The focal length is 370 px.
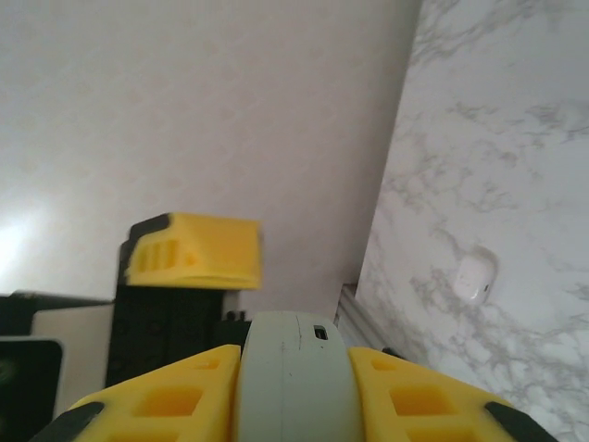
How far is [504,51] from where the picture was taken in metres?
0.44

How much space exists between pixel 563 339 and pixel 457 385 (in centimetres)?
35.0

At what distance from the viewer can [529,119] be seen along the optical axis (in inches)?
15.52

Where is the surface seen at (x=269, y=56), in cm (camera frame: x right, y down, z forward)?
(-4.3, -28.9, 64.0)

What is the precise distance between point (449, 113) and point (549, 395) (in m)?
0.37

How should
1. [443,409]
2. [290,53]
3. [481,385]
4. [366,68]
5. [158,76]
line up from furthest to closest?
[366,68] → [290,53] → [158,76] → [481,385] → [443,409]

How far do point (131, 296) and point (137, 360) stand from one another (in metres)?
0.03

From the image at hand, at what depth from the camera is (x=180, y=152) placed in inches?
25.12

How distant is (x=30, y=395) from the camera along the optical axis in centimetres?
13.6

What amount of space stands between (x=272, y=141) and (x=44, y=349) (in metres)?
0.58

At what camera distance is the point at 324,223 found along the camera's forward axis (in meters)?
0.75

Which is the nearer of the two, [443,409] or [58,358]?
[443,409]

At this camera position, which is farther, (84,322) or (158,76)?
(158,76)

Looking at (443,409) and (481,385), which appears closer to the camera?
(443,409)

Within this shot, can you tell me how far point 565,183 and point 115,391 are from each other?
412 mm

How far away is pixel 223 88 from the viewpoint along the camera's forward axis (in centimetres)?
63.2

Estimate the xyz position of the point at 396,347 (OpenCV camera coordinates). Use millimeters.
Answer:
(166, 204, 589)

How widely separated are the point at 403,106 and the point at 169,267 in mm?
609

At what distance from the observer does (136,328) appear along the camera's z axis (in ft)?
0.54

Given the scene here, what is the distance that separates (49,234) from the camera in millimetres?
613

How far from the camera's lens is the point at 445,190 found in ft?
1.68

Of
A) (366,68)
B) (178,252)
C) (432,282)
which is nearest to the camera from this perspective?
(178,252)

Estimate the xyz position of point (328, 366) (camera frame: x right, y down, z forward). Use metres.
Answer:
(0.007, 0.030, 0.076)
